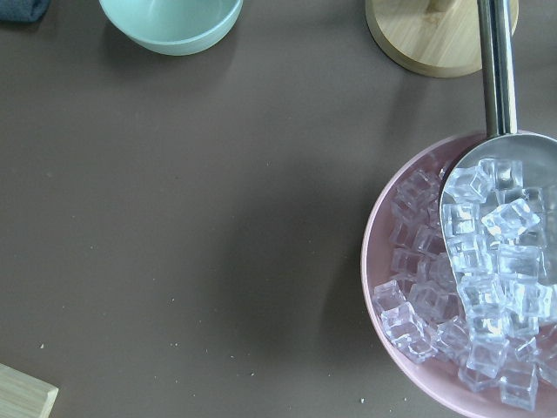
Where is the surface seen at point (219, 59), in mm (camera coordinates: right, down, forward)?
(-60, -148, 403)

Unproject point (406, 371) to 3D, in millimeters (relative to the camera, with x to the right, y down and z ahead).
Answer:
(83, 106, 262)

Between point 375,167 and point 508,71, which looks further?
point 375,167

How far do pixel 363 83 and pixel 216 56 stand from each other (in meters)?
0.149

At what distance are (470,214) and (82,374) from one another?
0.350 meters

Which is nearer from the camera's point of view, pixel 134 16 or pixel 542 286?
pixel 542 286

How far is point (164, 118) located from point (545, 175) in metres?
0.326

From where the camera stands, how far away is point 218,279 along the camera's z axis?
36.9 cm

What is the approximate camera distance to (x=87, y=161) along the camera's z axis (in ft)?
1.275

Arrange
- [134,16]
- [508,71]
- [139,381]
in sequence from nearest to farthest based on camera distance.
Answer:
[508,71] < [139,381] < [134,16]

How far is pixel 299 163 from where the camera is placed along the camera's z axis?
38.4 centimetres

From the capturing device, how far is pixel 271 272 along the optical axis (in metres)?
0.369

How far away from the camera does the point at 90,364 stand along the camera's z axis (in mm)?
359

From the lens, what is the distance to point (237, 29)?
1.337 feet

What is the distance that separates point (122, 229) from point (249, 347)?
0.160 m

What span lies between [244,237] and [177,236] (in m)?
0.063

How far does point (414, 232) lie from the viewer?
0.337 meters

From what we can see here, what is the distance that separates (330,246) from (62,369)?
26.5cm

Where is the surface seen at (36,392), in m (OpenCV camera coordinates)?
(-0.210, 0.159, 0.345)

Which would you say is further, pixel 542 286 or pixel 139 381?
pixel 139 381

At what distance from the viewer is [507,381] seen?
275 millimetres

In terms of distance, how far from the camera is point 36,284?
1.218 feet

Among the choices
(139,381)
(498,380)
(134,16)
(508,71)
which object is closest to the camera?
(508,71)
